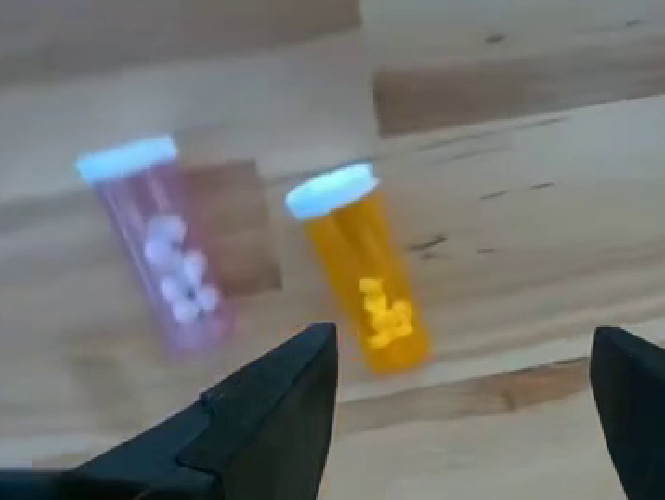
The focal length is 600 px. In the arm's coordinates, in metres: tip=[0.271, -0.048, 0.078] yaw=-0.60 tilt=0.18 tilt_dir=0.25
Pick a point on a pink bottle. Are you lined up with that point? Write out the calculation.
Pink bottle: pixel (162, 253)
Spot straight below the gripper: (415, 244)
Error right in the picture: about -0.082 m
Error up in the picture: about 0.002 m
Picture right, in the arm's axes = (cos(yaw), sin(yaw)) = (cos(-0.60), sin(-0.60)) = (0.825, -0.565)
Picture up, in the arm's axes = (-sin(yaw), cos(yaw)) = (0.565, 0.825)
Move = error right * picture right + error up * picture up = -0.082 * (0.825, -0.565) + 0.002 * (0.565, 0.825) = (-0.067, 0.048) m
Target = tip + move = (0.271, -0.048) + (-0.067, 0.048) = (0.204, 0.000) m
Distance to move = sqrt((-0.067)^2 + 0.048^2) = 0.082 m
Lined up (within 0.02 m)? 0.082 >= 0.02, so no
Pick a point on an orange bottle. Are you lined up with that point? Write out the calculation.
Orange bottle: pixel (363, 268)
Spot straight below the gripper: (415, 244)
Error right in the picture: about -0.019 m
Error up in the picture: about -0.004 m
Picture right, in the arm's axes = (cos(yaw), sin(yaw)) = (cos(-0.60), sin(-0.60)) = (0.825, -0.565)
Picture up, in the arm's axes = (-sin(yaw), cos(yaw)) = (0.565, 0.825)
Move = error right * picture right + error up * picture up = -0.019 * (0.825, -0.565) + (-0.004) * (0.565, 0.825) = (-0.018, 0.007) m
Target = tip + move = (0.271, -0.048) + (-0.018, 0.007) = (0.253, -0.041) m
Distance to move = sqrt((-0.018)^2 + 0.007^2) = 0.019 m
Lined up (within 0.02 m)? 0.019 < 0.02, so yes
